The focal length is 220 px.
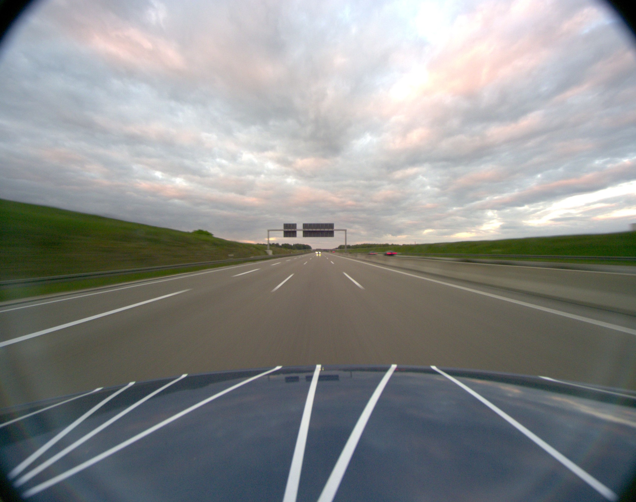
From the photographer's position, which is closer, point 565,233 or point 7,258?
point 7,258

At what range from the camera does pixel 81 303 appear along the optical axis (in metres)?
8.05

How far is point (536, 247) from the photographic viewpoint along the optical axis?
31.6 metres

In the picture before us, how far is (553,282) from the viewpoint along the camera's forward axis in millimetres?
6350

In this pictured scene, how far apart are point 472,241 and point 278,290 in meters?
52.7

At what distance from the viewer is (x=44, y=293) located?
965 centimetres

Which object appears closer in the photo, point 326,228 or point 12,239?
point 12,239

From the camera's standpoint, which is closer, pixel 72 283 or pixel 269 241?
pixel 72 283

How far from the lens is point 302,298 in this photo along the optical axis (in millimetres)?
7881

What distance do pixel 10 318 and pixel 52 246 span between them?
11185 millimetres

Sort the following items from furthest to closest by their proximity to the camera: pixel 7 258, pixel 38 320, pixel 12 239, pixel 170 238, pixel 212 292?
pixel 170 238
pixel 12 239
pixel 7 258
pixel 212 292
pixel 38 320

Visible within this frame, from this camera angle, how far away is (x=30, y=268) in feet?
38.2

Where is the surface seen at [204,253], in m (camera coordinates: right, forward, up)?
(-15.57, 30.35, 0.02)

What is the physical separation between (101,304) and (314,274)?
10.8 meters

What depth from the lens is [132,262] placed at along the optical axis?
17.9 m

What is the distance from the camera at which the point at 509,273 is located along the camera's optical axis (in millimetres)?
7873

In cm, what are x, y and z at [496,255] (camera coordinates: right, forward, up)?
(2462, 3111, -24)

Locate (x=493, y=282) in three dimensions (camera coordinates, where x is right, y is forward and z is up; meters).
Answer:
(6.61, 8.47, -1.11)

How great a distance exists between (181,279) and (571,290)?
18.0 m

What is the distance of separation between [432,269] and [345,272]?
5591mm

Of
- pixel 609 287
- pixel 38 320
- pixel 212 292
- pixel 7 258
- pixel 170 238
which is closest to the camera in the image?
pixel 609 287

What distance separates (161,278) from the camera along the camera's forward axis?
15.4 m

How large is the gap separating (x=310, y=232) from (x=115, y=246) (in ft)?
164
